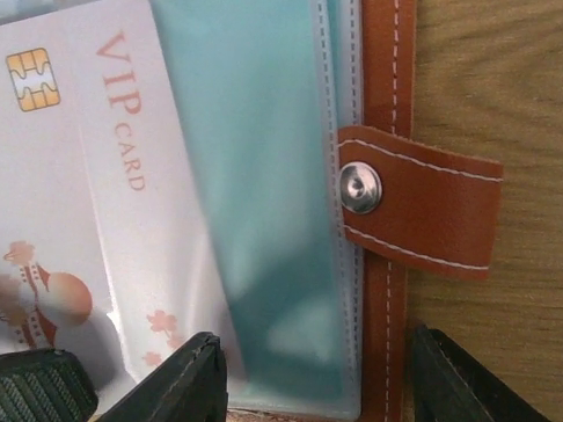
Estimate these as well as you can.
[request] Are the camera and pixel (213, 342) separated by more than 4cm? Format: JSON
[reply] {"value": true}
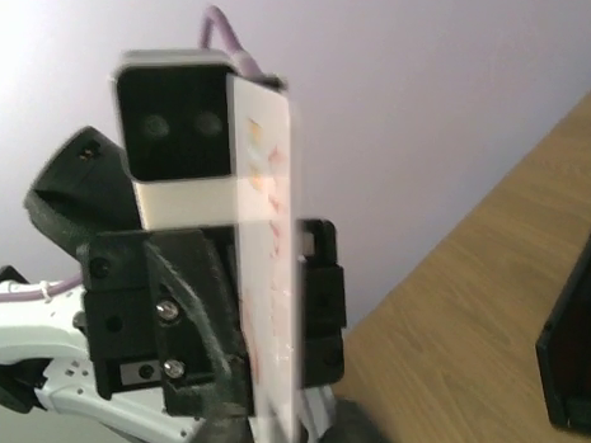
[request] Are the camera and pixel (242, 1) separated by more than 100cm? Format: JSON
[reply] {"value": false}
